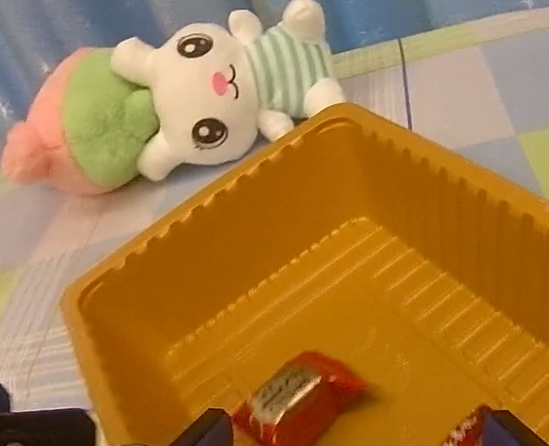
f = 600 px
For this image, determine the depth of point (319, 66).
~511 millimeters
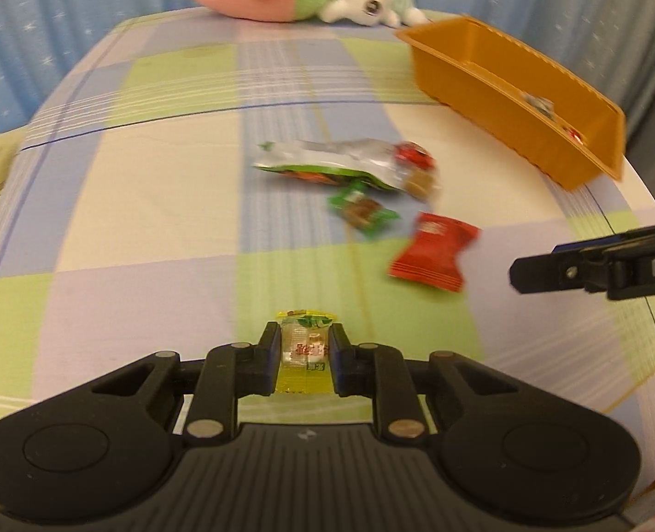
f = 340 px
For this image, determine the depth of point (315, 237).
~237 millimeters
